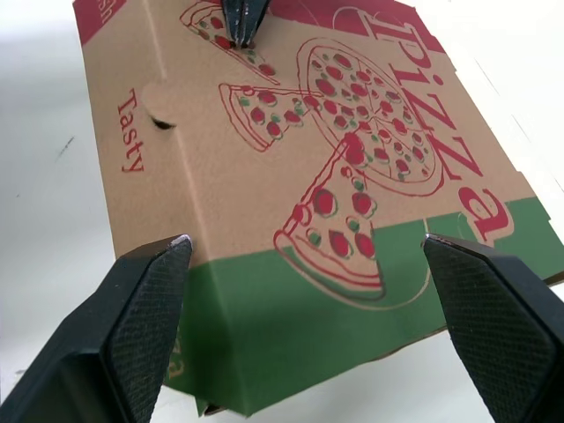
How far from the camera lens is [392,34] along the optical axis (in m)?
0.23

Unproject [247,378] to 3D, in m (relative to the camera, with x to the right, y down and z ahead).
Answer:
(-0.010, 0.046, 0.096)

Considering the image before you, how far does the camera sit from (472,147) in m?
0.21

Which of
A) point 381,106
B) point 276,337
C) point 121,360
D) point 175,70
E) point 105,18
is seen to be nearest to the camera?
point 121,360

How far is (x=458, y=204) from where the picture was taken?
176mm

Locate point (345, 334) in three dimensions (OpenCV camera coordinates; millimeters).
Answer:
(21, 41, 116)

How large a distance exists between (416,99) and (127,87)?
0.16 m

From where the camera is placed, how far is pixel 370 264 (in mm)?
134

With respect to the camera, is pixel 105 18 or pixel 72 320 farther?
pixel 105 18

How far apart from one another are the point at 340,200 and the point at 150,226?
0.243 feet

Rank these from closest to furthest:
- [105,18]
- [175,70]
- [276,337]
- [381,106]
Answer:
[276,337], [175,70], [105,18], [381,106]

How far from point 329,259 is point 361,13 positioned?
176 mm

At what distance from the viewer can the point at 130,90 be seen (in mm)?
139

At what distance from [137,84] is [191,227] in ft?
0.22

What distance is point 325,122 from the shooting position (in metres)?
0.16

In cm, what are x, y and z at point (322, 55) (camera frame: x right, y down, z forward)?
(2.0, -8.3, 18.1)

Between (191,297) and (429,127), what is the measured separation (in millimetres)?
163

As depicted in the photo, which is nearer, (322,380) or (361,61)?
(322,380)

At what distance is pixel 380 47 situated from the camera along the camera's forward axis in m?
0.21

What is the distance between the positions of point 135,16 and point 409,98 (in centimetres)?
14.9

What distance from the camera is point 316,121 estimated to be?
0.515ft

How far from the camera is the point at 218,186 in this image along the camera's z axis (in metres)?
0.12

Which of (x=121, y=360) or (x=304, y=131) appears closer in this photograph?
(x=121, y=360)
